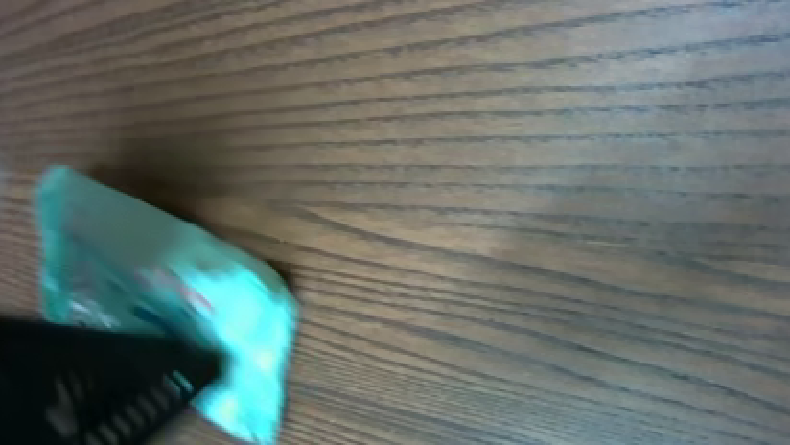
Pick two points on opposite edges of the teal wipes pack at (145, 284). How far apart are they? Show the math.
Real size ≈ 11.8 cm
Opposite edges: (39, 217), (284, 371)
Size in pixels = √((284 - 39)² + (371 - 217)²) = 289 px
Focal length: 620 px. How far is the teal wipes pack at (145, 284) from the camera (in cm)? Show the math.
Depth = focal length × real size / size in pixels = 620 × 11.8 / 289 = 25.3 cm
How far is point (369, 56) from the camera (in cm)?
20.8
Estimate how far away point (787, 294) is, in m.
0.172
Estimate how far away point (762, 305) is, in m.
0.176
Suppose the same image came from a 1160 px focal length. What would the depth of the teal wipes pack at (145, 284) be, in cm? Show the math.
Depth = focal length × real size / size in pixels = 1160 × 11.8 / 289 = 47.4 cm
